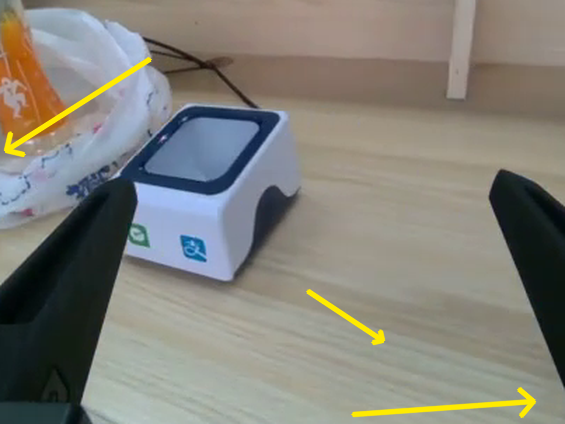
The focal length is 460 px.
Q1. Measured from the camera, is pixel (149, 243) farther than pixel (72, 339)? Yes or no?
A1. Yes

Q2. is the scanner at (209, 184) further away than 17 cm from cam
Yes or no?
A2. Yes

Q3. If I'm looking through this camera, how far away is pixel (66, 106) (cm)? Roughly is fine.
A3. Roughly 53 cm

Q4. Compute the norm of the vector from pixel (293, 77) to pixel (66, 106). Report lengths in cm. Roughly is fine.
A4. Roughly 27 cm

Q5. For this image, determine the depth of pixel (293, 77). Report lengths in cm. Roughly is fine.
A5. Roughly 58 cm

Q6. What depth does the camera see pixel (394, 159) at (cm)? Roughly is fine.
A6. Roughly 40 cm

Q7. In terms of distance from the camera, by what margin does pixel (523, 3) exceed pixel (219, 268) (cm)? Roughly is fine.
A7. Roughly 17 cm

